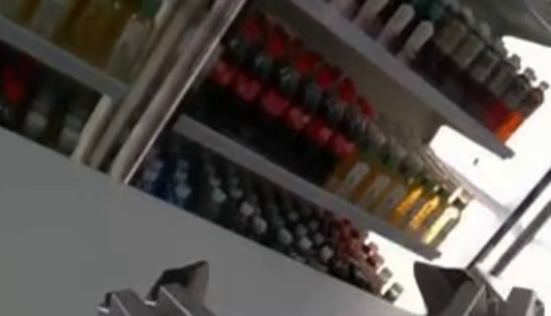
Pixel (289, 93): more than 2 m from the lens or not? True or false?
false
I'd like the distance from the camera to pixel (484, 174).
1.59 m
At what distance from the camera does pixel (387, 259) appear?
1.73 m
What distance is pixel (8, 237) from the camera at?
0.38 m
